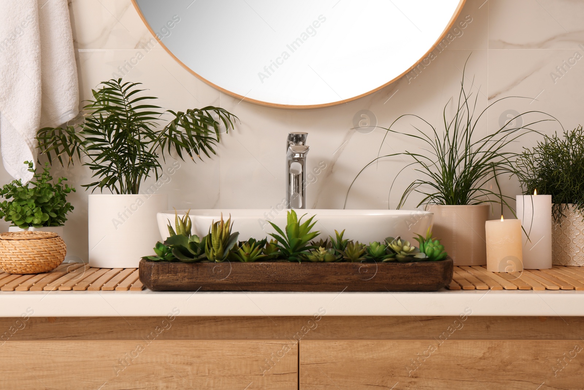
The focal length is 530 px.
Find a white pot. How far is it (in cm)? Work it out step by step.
Pixel: (122, 228)
Endpoints: (89, 265), (155, 194)
Apparent size = sqrt((155 - 89)^2 + (265 - 194)^2) = 97 px
Actual size ≈ 17.3 cm
Depth = focal length * actual size / apparent size = 530 * 17.3 / 97 = 94.5 cm
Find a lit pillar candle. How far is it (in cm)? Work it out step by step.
Pixel: (536, 230)
Endpoints: (534, 191), (538, 268)
Apparent size = sqrt((538 - 534)^2 + (268 - 191)^2) = 77 px
Actual size ≈ 13.8 cm
Depth = focal length * actual size / apparent size = 530 * 13.8 / 77 = 95.0 cm
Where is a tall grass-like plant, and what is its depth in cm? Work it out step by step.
Pixel: (458, 156)
Endpoints: (346, 196), (554, 119)
Apparent size = sqrt((554 - 346)^2 + (196 - 119)^2) = 222 px
Actual size ≈ 48.1 cm
Depth = focal length * actual size / apparent size = 530 * 48.1 / 222 = 114.8 cm
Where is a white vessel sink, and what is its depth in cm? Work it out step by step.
Pixel: (325, 223)
Endpoints: (156, 218), (430, 225)
Apparent size = sqrt((430 - 156)^2 + (225 - 218)^2) = 274 px
Actual size ≈ 43.1 cm
Depth = focal length * actual size / apparent size = 530 * 43.1 / 274 = 83.4 cm
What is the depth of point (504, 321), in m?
0.78
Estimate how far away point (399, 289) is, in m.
0.77
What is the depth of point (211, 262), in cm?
76.9
